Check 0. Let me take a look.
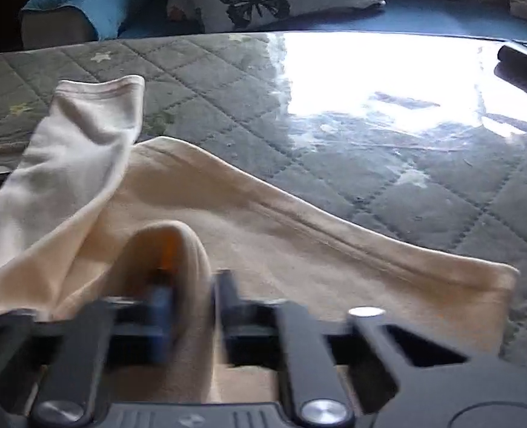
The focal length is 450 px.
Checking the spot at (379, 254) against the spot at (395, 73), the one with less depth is the spot at (379, 254).
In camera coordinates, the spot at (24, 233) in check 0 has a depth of twenty-three centimetres.
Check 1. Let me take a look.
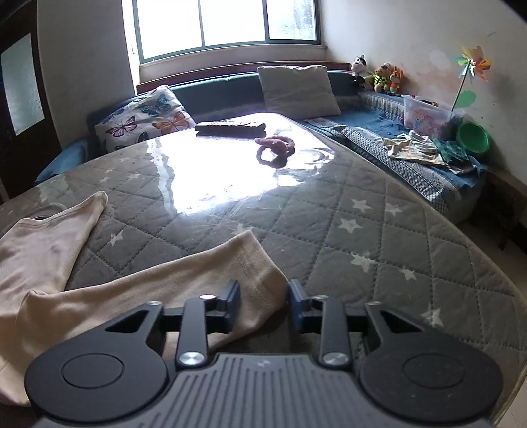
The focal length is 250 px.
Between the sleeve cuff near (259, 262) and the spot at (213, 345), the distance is six centimetres.
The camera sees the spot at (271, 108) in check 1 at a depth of one hundred sixty-nine centimetres.
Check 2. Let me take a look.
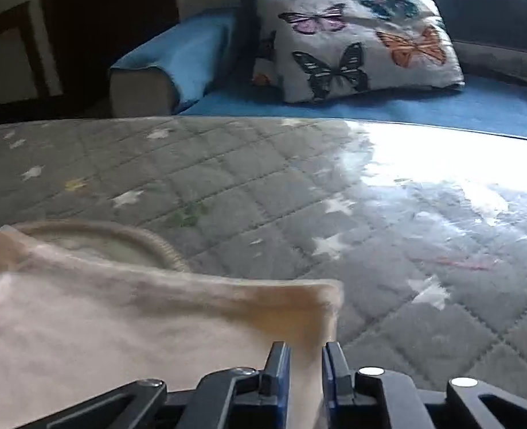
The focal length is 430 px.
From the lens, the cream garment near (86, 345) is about twenty-three centimetres away.
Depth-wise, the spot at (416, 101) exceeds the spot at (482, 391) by one hundred thirteen centimetres.
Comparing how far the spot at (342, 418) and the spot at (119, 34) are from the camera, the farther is the spot at (119, 34).
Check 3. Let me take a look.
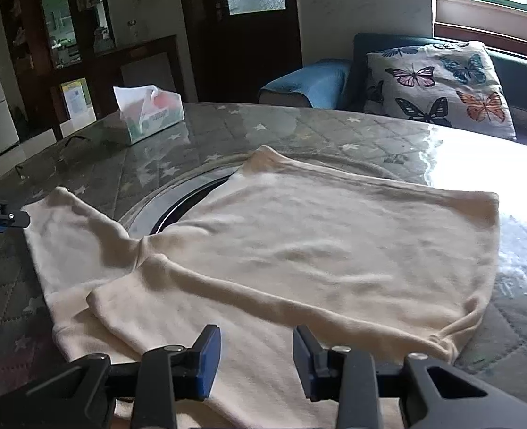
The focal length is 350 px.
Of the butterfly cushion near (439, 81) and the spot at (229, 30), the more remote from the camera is the spot at (229, 30).
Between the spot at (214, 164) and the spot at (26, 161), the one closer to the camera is the spot at (214, 164).
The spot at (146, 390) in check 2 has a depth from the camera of nine centimetres.
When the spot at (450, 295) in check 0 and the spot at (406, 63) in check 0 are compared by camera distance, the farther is the spot at (406, 63) in check 0.
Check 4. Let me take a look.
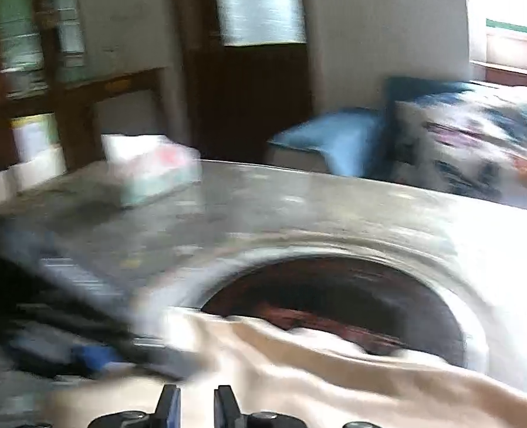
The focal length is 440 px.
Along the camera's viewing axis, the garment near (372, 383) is twenty-four centimetres out.
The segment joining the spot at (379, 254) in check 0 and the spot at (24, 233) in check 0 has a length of twenty centimetres.
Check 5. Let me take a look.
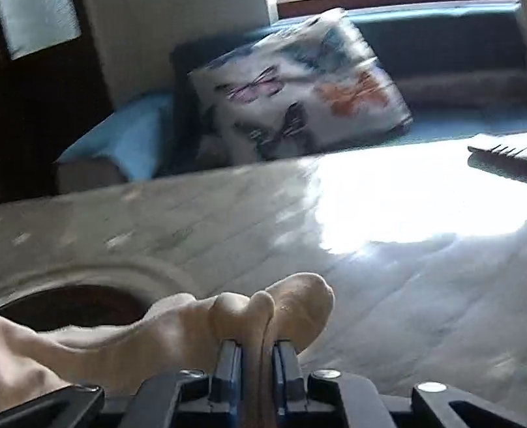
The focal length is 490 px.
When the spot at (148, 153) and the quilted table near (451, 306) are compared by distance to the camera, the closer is the quilted table near (451, 306).
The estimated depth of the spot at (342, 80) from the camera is one hundred fifty-two centimetres.
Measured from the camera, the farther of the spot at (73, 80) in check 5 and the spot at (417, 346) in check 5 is the spot at (73, 80) in check 5.
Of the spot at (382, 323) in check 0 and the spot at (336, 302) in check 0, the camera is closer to the spot at (382, 323) in check 0.
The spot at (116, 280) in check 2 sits twenty-seven centimetres from the camera.
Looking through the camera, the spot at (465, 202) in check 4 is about fifty-four centimetres away.
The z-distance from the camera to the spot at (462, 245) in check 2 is twenty-seven centimetres.
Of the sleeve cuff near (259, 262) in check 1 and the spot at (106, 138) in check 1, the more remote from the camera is the spot at (106, 138) in check 1.
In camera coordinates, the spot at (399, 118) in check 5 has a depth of one hundred fifty-two centimetres.
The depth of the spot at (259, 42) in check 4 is two hundred fifty-one centimetres.
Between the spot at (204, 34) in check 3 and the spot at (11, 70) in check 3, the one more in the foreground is the spot at (204, 34) in check 3.
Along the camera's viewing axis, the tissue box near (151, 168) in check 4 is fifty-eight centimetres out.
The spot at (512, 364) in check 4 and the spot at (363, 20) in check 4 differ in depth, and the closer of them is the spot at (512, 364) in check 4.
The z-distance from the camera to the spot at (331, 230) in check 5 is forty-two centimetres.
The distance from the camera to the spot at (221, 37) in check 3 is two hundred thirty-five centimetres.
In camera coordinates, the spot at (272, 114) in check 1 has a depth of fifty-seven centimetres.
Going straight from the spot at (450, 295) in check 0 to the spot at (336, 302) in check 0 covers five centimetres.
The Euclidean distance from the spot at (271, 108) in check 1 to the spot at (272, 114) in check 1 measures one hundred twenty-eight centimetres.
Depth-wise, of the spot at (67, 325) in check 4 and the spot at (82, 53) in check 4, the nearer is the spot at (67, 325) in check 4.
